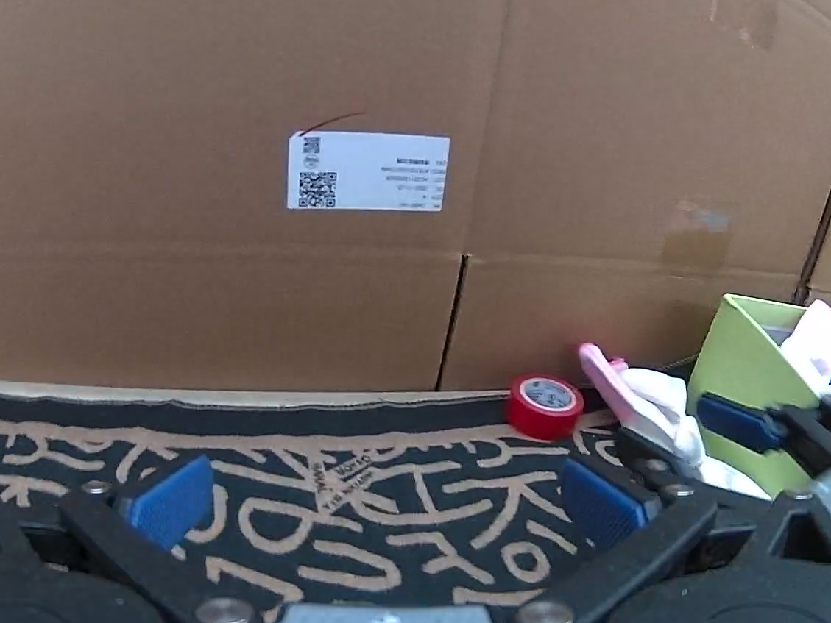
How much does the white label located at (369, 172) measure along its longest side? 83 millimeters.
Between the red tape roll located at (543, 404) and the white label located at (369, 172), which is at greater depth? The red tape roll.
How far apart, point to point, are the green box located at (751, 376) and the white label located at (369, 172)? 249 millimeters.
